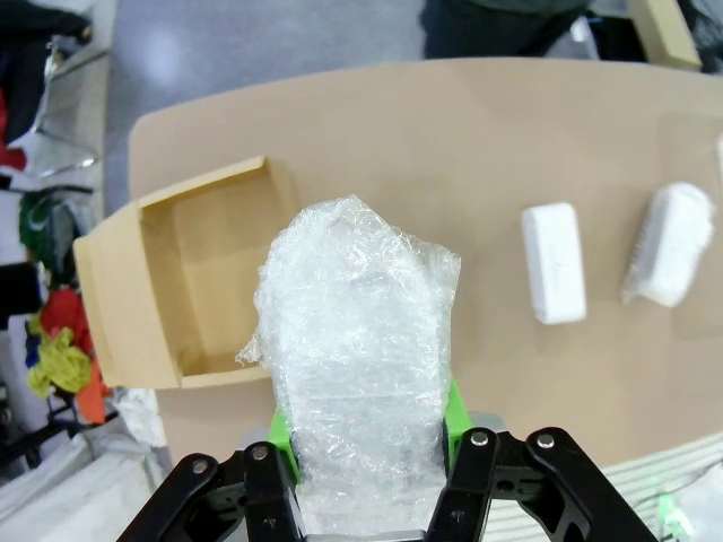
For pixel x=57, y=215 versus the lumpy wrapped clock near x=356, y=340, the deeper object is pixel x=57, y=215.
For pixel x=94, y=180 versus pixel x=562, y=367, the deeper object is pixel x=94, y=180.
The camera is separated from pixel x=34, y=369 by 1.31m.
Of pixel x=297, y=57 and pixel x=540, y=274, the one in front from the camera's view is pixel x=540, y=274.
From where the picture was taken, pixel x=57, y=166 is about 1.53m away.
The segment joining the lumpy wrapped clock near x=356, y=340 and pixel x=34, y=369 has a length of 1.89m.
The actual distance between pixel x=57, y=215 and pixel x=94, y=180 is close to 0.26m.
